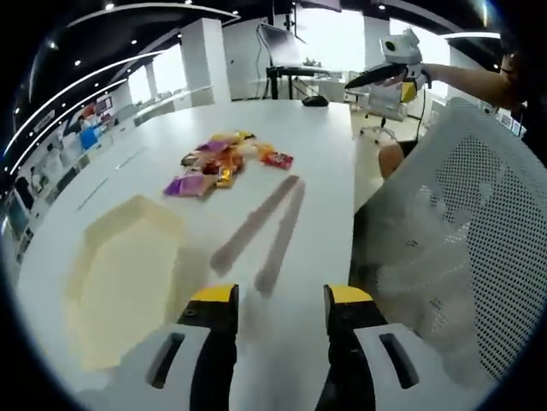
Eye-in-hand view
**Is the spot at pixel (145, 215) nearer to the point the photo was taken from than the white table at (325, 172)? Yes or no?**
Yes

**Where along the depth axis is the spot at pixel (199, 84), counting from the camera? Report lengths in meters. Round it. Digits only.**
3.08

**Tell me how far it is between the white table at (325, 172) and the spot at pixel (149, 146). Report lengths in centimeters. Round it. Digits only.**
50

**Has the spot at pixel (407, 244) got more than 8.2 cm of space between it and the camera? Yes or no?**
Yes

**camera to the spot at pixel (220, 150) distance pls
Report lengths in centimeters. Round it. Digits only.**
28

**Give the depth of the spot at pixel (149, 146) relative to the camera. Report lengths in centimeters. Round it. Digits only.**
41

